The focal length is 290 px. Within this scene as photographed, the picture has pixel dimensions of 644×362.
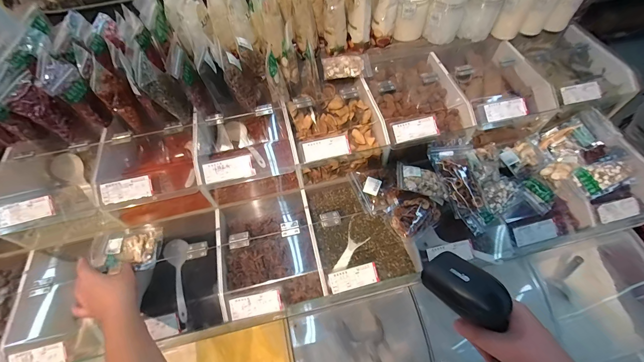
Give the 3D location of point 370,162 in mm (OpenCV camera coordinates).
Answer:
(113, -42, 671)

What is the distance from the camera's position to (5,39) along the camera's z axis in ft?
2.01

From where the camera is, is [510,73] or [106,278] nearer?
[106,278]

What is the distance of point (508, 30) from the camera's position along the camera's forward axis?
0.72 metres

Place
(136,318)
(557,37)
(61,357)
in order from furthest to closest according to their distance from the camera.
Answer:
(557,37) → (61,357) → (136,318)

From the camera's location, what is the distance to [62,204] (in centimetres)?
55.0

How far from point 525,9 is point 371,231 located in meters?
0.64

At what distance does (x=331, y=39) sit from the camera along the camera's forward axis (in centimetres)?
69.6

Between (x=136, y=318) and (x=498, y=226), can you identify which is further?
(x=498, y=226)

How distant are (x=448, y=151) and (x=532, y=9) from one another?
0.42 meters

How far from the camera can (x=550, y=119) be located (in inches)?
26.67

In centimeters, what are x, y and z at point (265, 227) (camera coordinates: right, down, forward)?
(-12.8, 10.5, 65.1)

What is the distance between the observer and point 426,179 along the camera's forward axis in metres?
0.60

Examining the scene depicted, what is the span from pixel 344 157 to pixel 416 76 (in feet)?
1.01

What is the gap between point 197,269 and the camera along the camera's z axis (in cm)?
60.9

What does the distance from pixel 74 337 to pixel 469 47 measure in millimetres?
1150

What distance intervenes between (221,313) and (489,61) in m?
0.86

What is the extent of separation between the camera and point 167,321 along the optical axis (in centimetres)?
54.4

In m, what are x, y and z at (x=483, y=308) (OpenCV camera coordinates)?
(0.188, 0.149, 0.336)

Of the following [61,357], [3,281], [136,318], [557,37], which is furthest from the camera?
[557,37]

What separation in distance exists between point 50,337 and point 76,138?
414mm

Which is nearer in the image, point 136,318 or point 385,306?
point 136,318

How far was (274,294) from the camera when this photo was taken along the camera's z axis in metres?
0.56
